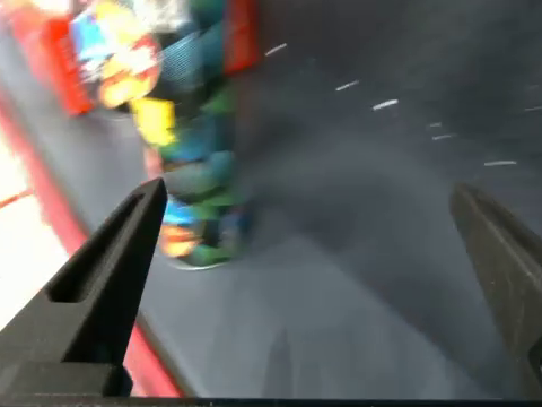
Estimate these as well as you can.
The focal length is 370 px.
range to the spot at column 233, row 308 = 258mm
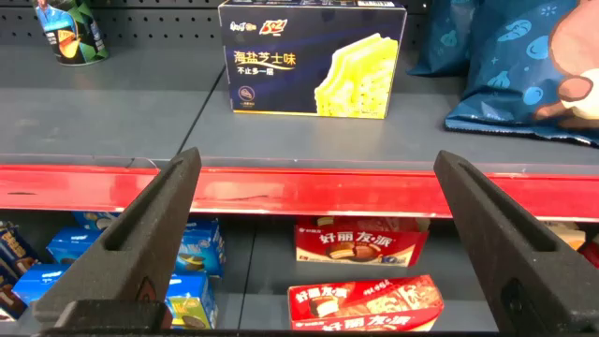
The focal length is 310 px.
range to the spot at column 499, row 30 = 278mm
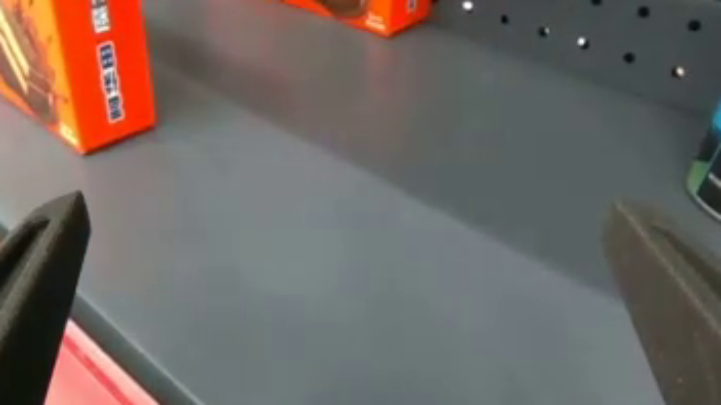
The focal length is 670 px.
range to the spot at column 422, row 46 = 393mm
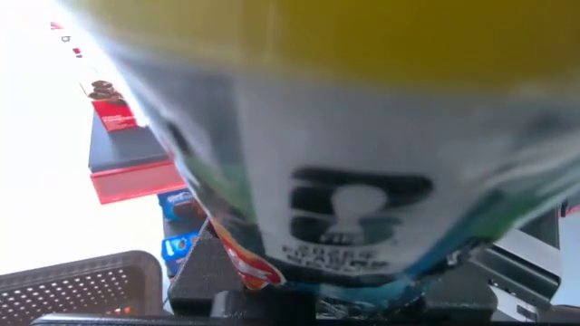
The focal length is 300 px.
range to the spot at column 145, row 182 = 366mm
